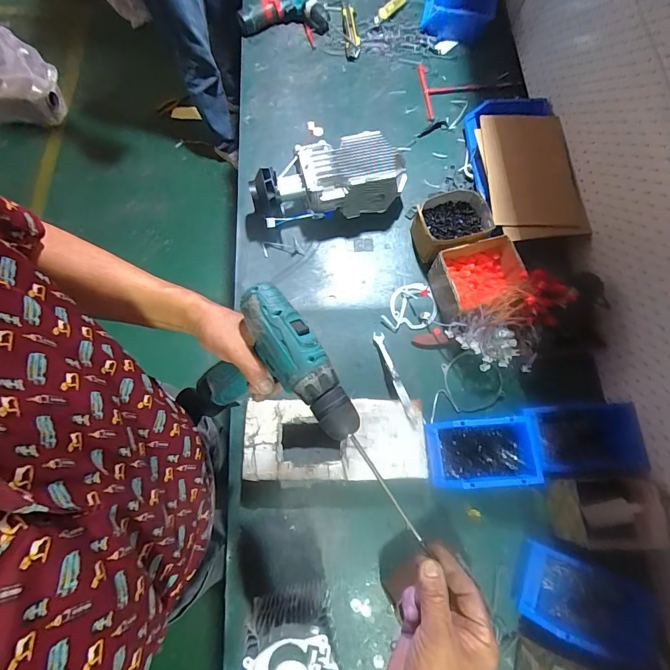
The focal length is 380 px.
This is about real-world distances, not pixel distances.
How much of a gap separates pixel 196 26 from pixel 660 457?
153.7cm

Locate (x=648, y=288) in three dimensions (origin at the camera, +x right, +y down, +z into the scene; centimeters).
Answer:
(55.1, -8.1, 66.2)

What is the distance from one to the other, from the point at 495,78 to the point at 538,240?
542 millimetres

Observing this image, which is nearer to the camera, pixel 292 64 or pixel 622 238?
pixel 622 238

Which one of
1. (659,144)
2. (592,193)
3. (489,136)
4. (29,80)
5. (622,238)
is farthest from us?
(29,80)

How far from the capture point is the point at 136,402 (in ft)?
1.082

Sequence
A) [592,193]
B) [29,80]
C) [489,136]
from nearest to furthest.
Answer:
[592,193], [489,136], [29,80]

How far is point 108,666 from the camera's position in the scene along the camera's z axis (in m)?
0.220

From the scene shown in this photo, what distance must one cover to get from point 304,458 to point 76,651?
53.3 centimetres

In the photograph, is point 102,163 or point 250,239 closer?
point 250,239

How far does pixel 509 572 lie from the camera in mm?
682

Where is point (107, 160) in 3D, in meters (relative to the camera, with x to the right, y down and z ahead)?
(-1.079, -0.826, 1.785)

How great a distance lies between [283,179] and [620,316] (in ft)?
2.347

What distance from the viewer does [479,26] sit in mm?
1004

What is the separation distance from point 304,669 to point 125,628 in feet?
1.160

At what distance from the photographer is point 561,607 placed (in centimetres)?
66.6

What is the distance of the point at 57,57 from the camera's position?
1767 mm

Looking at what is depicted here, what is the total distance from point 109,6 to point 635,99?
83.00 inches

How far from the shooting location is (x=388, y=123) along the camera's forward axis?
3.150ft

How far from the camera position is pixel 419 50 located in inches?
40.22

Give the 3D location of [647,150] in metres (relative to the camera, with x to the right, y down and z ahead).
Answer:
(0.542, -0.320, 0.652)

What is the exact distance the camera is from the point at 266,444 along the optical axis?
67.6 centimetres

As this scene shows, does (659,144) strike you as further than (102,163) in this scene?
No
